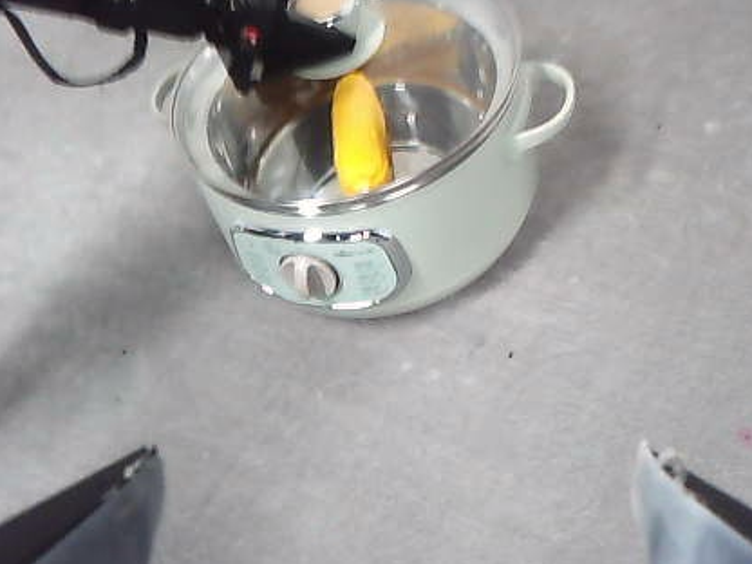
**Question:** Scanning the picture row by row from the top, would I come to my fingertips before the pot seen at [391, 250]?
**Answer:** No.

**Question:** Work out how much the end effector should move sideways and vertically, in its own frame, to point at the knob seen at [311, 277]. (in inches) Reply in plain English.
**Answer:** It's 2.5 inches to the left and 3.8 inches down.

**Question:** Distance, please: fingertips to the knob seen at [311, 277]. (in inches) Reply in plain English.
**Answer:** About 16.1 inches.

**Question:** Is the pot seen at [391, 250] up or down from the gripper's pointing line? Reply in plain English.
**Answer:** To aim directly at the pot seen at [391, 250], the end effector must shift, in its own frame, down.

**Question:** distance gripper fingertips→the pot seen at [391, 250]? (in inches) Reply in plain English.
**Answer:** That's about 15.4 inches.

